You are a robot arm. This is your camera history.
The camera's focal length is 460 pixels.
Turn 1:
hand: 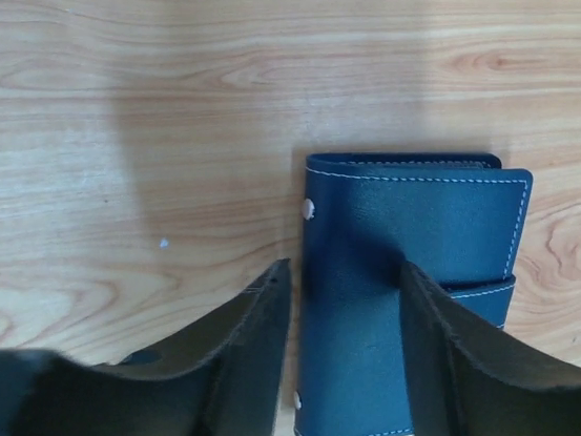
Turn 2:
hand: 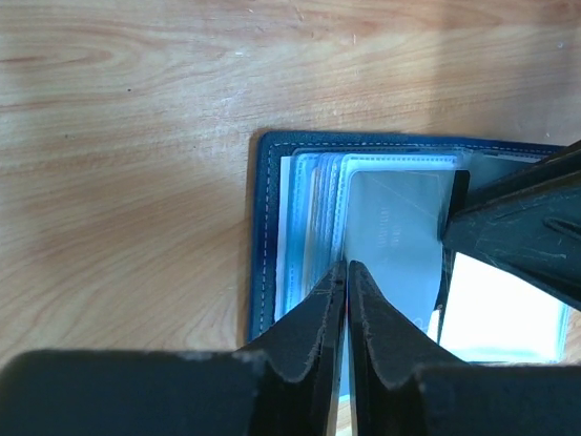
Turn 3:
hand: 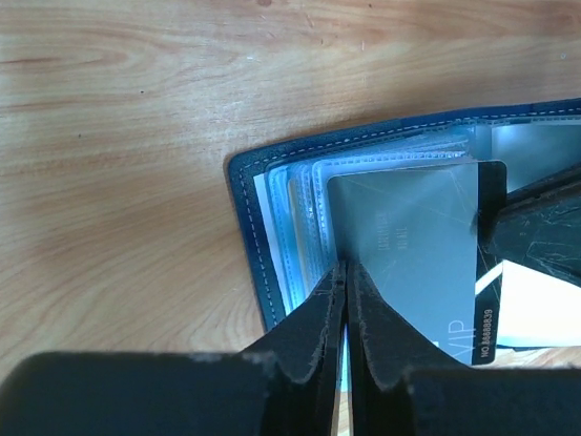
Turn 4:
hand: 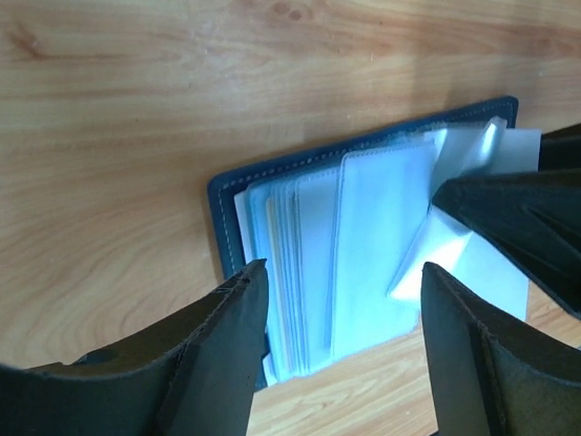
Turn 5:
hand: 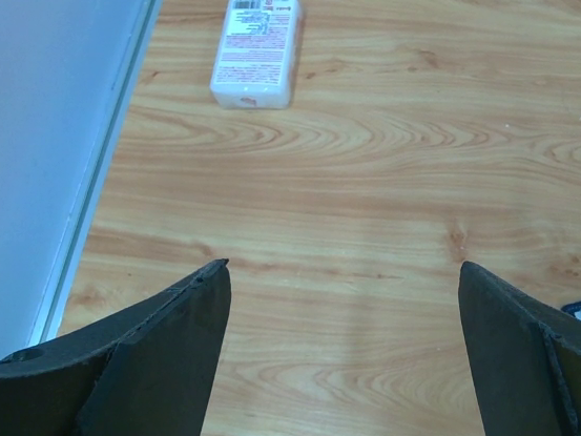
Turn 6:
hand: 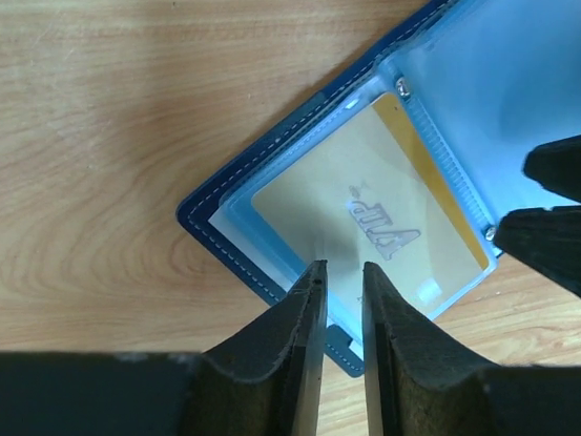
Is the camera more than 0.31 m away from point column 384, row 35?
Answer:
no
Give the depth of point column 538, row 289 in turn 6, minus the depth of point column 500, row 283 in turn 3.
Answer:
0.053 m
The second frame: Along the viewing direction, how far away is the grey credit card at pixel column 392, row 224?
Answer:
roughly 0.156 m
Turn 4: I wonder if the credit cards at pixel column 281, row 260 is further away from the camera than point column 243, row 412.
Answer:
yes
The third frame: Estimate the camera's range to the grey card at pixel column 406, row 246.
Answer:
roughly 0.148 m
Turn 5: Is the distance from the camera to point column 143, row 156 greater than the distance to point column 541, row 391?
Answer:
yes
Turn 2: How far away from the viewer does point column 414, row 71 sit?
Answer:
roughly 0.155 m
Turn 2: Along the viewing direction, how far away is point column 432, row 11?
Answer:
roughly 0.151 m
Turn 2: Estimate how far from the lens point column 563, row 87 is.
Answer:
roughly 0.195 m
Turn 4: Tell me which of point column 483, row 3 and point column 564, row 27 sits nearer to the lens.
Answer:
point column 483, row 3
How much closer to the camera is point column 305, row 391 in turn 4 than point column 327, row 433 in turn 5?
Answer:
0.103 m
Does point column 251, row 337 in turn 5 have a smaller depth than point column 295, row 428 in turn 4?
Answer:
no
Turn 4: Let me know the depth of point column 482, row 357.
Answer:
roughly 0.078 m
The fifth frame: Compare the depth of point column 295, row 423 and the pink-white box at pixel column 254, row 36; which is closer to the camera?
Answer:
point column 295, row 423
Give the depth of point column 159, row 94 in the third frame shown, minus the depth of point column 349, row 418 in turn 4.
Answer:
-0.133 m
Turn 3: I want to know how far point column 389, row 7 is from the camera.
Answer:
roughly 0.143 m
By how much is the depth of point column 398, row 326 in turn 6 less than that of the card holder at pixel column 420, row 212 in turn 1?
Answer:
0.052 m
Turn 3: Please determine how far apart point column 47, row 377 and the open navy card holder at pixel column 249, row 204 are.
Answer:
roughly 0.108 m
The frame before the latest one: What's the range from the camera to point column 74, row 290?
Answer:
roughly 0.413 m
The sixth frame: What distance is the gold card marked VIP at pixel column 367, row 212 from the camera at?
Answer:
roughly 0.152 m
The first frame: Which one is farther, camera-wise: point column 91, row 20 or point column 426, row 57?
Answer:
point column 426, row 57
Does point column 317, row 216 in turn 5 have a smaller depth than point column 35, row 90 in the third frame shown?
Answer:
no
